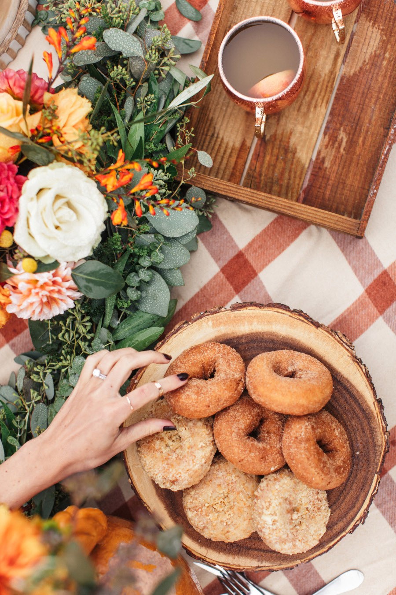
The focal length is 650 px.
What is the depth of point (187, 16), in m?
0.717
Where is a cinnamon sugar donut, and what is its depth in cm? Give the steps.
Location: (177, 450)
Opposite edges: (164, 399), (177, 489)
Span in pixels = √((177 - 164)² + (489 - 399)²) = 91 px
Real span ≈ 8.5 cm
Distance = focal length × real span / span in pixels = 650 × 8.5 / 91 = 60.7 cm
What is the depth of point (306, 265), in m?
0.734
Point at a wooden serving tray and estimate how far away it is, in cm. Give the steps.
Location: (341, 405)
Opposite edges: (263, 569), (286, 307)
Span in pixels = √((286 - 263)² + (569 - 307)²) = 263 px
Real span ≈ 25.8 cm
Distance = focal length × real span / span in pixels = 650 × 25.8 / 263 = 63.8 cm
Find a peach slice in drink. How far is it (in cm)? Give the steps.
Location: (272, 84)
Opposite edges: (249, 95), (295, 73)
Span in pixels = √((295 - 249)² + (95 - 73)²) = 51 px
Real span ≈ 5.0 cm
Distance = focal length × real span / span in pixels = 650 × 5.0 / 51 = 63.7 cm
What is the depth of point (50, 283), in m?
0.537
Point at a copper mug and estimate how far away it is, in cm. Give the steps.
Location: (270, 101)
Opposite edges: (258, 16), (263, 135)
Span in pixels = √((263 - 258)² + (135 - 16)²) = 119 px
Real span ≈ 11.5 cm
Distance = focal length × real span / span in pixels = 650 × 11.5 / 119 = 62.8 cm
